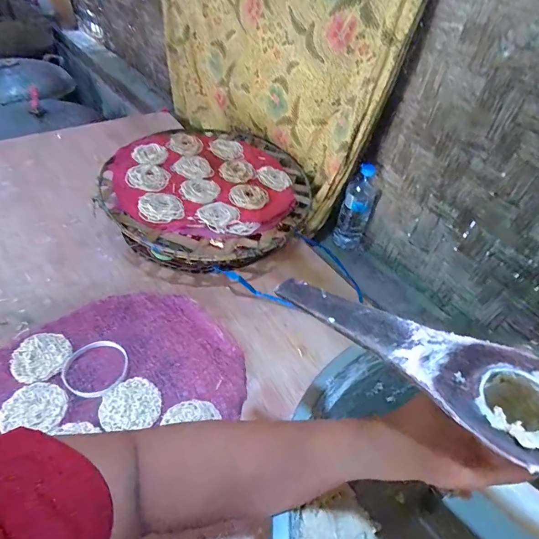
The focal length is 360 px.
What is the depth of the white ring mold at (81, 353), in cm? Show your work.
Edges: (60, 370), (128, 370)
Physical span ≈ 10.1 cm
Apparent span = 128 − 60 = 68 px
Depth = focal length × physical span / apparent span = 360 × 10.1 / 68 = 53.5 cm
